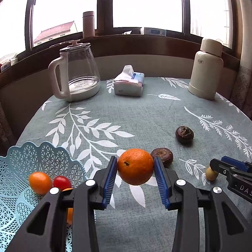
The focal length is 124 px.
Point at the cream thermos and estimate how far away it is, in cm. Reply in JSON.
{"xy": [206, 68], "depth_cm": 35.8}
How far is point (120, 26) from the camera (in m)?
0.57
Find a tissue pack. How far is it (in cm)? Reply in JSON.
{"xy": [129, 83], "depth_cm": 37.9}
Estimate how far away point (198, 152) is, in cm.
22.8
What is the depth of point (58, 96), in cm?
32.4
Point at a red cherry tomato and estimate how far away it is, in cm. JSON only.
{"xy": [62, 182], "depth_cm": 13.7}
